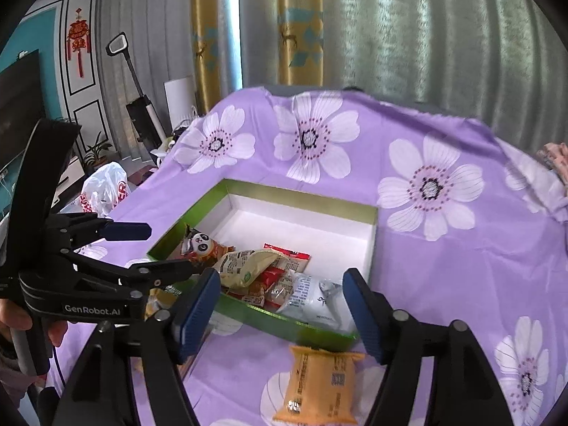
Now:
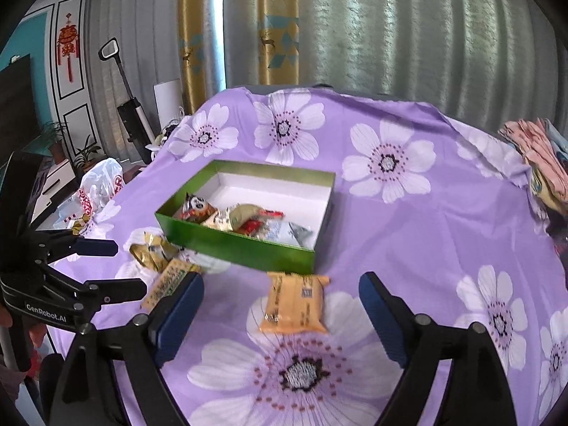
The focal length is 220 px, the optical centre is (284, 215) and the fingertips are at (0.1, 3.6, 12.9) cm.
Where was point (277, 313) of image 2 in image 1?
[300, 402]
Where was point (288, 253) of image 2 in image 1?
[318, 334]
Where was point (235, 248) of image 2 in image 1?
[248, 311]
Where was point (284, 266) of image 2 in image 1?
[311, 339]
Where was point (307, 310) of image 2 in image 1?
[337, 401]
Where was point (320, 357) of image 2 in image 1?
out of view
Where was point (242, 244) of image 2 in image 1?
[257, 313]
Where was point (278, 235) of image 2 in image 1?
[304, 301]
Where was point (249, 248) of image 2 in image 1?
[266, 318]
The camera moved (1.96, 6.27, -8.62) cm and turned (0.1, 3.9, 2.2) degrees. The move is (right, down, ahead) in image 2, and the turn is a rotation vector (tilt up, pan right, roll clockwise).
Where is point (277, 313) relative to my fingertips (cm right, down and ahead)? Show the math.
Same point in image 1: (300, 402)
Lens distortion: too large to triangulate
Estimated depth ≈ 23.4 cm
Right of the camera ≈ -0.7 cm
Down from the camera ≈ 11.2 cm
From the fingertips = (right, down, depth) − fingertips = (-0.7, 11.2, 23.4) − (0.1, 3.6, 12.9) = (-0.8, 7.6, 10.5) cm
Between the fingers? no
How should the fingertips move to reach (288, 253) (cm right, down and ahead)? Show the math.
Same point in image 1: (318, 334)
Lens distortion: too large to triangulate
Estimated depth ≈ 26.6 cm
Right of the camera = (x − centre x) × depth / focal length = (288 − 284) × 26.6 / 220 = 0.5 cm
Down from the camera = (y − centre y) × depth / focal length = (253 − 215) × 26.6 / 220 = 4.6 cm
From the fingertips = (right, down, depth) − fingertips = (0.5, 4.6, 26.6) − (0.1, 3.6, 12.9) = (0.4, 1.0, 13.7) cm
Between the fingers? no
